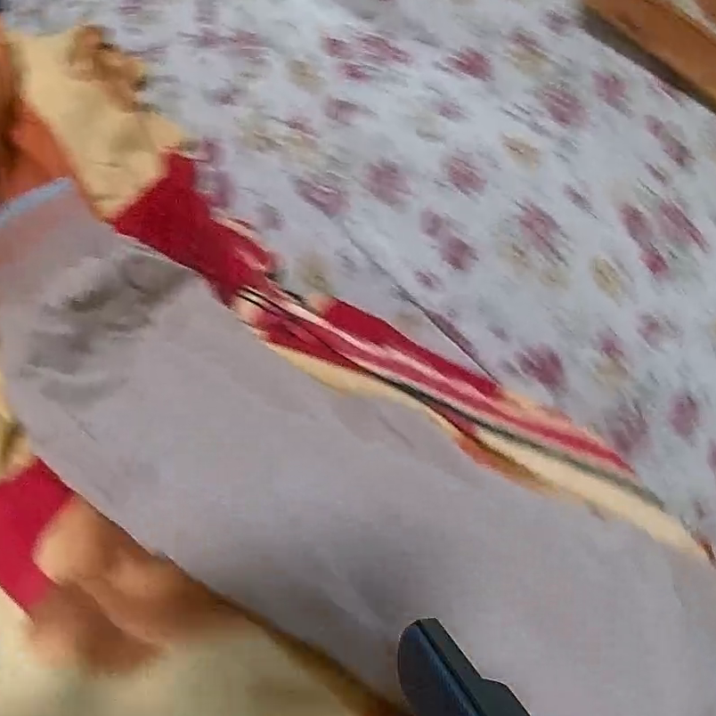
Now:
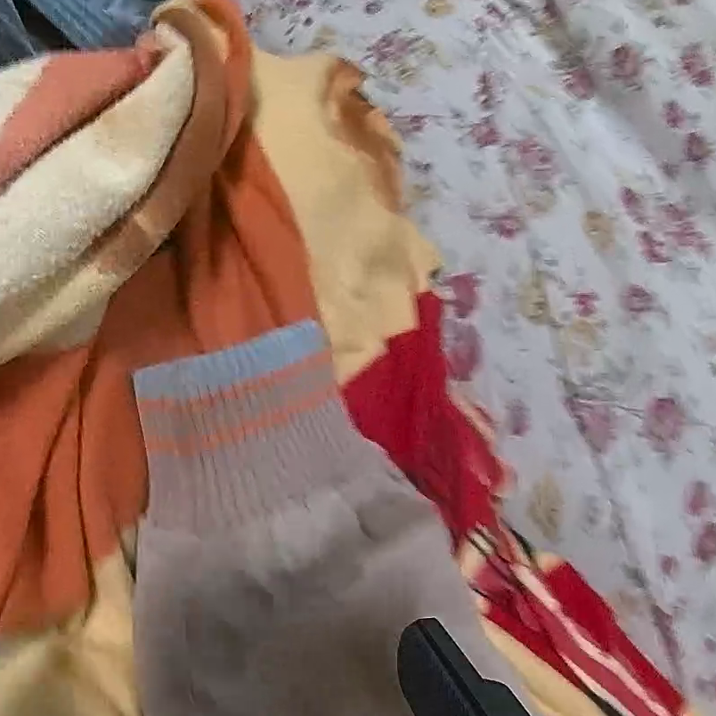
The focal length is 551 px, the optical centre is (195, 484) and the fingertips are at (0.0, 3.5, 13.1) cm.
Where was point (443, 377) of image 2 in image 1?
[204, 207]
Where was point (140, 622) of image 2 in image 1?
[3, 363]
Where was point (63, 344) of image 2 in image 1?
out of view
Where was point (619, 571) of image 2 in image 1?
[390, 297]
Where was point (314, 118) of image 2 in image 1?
[63, 72]
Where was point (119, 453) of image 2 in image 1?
out of view
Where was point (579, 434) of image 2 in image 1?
[319, 211]
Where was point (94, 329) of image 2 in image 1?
out of view
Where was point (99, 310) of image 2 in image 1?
out of view
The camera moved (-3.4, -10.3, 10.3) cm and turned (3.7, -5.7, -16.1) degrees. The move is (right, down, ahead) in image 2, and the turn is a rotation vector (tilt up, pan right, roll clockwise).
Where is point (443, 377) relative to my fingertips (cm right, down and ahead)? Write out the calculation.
Same point in image 1: (204, 207)
Lens distortion: too large to triangulate
Depth by eye ≈ 25.3 cm
Right of the camera ≈ 12.4 cm
Down from the camera ≈ -5.4 cm
Offset = (right, down, depth) − fingertips = (12.4, -5.4, 25.3) − (0.0, 3.5, 13.1) = (12.4, -8.9, 12.2) cm
Is that point where the fingertips would close? no
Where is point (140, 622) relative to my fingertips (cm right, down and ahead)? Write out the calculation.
Same point in image 1: (3, 363)
Lens distortion: too large to triangulate
Depth by eye ≈ 14.6 cm
Right of the camera = (x − centre x) × depth ÷ focal length = (140 − 195) × 14.6 ÷ 551 = -1.5 cm
Down from the camera = (y − centre y) × depth ÷ focal length = (622 − 484) × 14.6 ÷ 551 = 3.7 cm
Offset = (right, down, depth) − fingertips = (-1.5, 3.7, 14.6) − (0.0, 3.5, 13.1) = (-1.5, 0.2, 1.5) cm
Is that point where the fingertips would close? maybe
